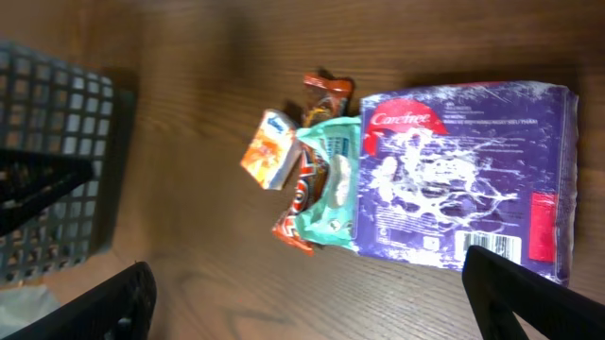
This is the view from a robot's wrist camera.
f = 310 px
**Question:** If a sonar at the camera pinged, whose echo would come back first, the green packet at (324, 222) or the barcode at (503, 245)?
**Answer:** The barcode.

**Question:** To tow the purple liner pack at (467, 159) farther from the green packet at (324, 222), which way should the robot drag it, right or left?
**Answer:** Right.

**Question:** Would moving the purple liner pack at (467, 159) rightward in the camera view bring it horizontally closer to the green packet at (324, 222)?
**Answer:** No.

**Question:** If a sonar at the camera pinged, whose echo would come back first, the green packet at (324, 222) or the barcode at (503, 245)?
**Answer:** The barcode.

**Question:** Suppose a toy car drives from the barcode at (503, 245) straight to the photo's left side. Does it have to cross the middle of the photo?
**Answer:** Yes.

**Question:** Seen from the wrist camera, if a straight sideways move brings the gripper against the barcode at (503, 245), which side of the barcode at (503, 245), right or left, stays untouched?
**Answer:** Right.

